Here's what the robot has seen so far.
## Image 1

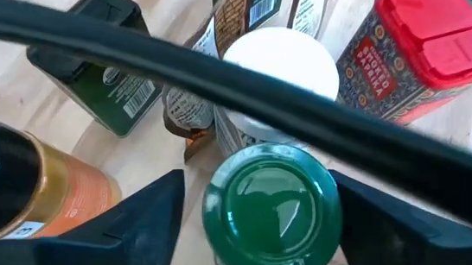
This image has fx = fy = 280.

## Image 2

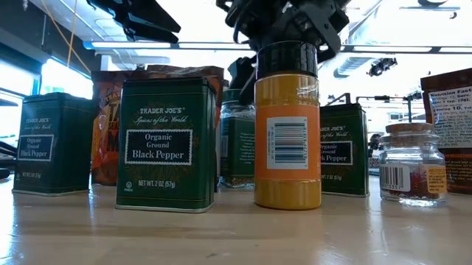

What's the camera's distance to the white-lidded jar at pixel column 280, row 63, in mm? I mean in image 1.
106 mm
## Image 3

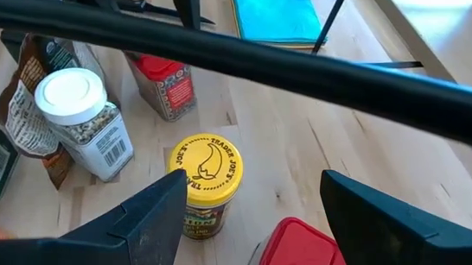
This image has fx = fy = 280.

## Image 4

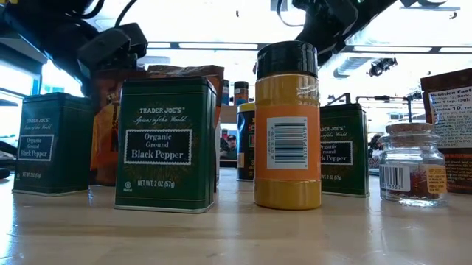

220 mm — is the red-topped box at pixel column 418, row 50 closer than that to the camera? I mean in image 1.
yep
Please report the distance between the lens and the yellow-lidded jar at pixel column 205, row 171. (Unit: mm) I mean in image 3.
173 mm
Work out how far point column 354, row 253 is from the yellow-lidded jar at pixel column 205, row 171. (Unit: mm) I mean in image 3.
105 mm
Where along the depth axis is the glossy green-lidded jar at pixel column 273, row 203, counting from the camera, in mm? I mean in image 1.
87 mm
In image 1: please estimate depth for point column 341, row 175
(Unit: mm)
98 mm
